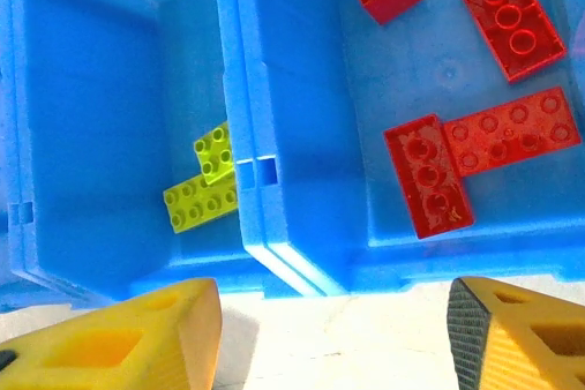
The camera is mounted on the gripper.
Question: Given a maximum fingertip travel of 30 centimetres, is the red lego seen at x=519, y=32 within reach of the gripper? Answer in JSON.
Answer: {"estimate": true}

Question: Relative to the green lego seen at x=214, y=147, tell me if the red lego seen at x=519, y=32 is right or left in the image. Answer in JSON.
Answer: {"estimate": "right"}

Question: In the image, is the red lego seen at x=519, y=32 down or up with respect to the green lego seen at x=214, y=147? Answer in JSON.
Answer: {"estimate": "up"}

